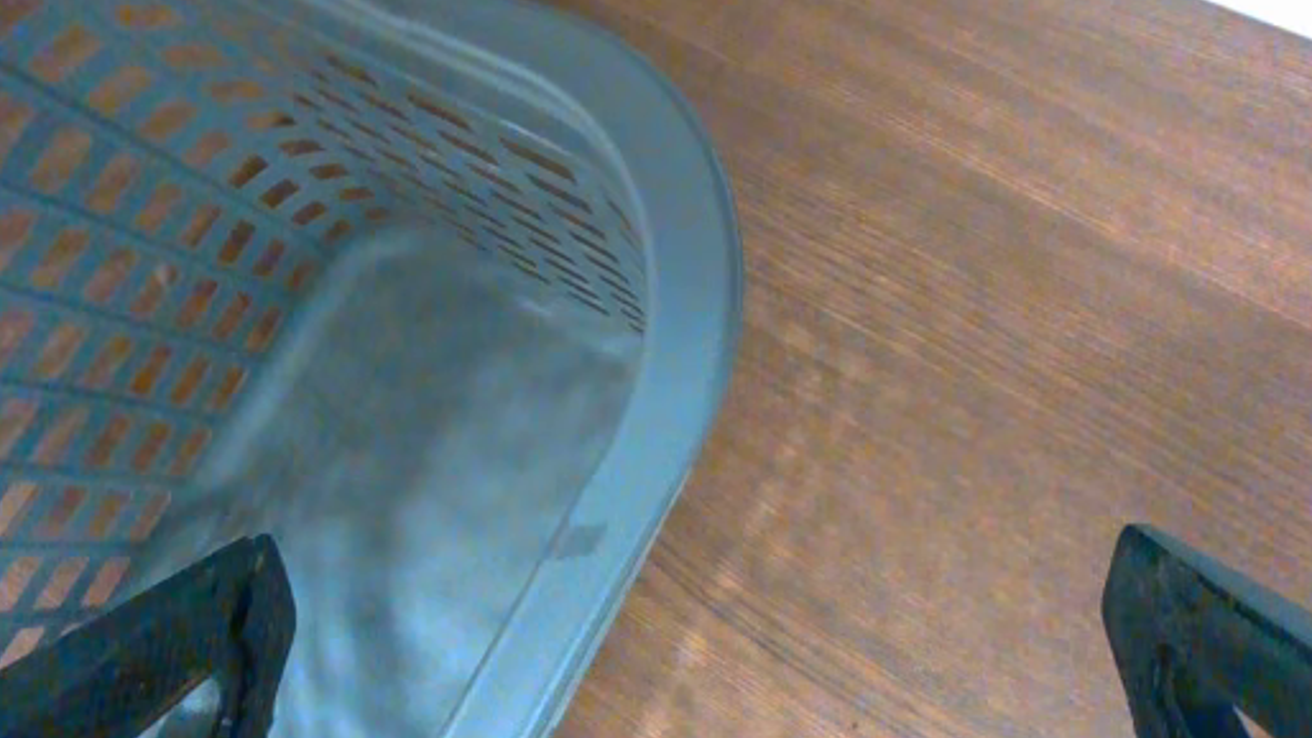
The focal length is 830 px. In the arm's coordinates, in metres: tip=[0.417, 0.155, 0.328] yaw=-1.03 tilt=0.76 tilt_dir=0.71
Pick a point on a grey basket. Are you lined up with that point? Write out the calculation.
Grey basket: pixel (205, 93)
Going straight down, the gripper lands at: (806, 540)
Error right in the image ≈ -0.230 m
Error up in the image ≈ 0.170 m
Image right, in the arm's axes = (cos(yaw), sin(yaw)) = (cos(-1.03), sin(-1.03)) = (0.515, -0.857)
Image up, in the arm's axes = (-sin(yaw), cos(yaw)) = (0.857, 0.515)
Move = error right × image right + error up × image up = -0.230 × (0.515, -0.857) + 0.170 × (0.857, 0.515) = (0.027, 0.285) m
Target = tip + move = (0.417, 0.155) + (0.027, 0.285) = (0.444, 0.440) m
Distance to move = √(0.027² + 0.285²) = 0.286 m
Lined up (within 0.02 m)? 0.286 ≥ 0.02, so no
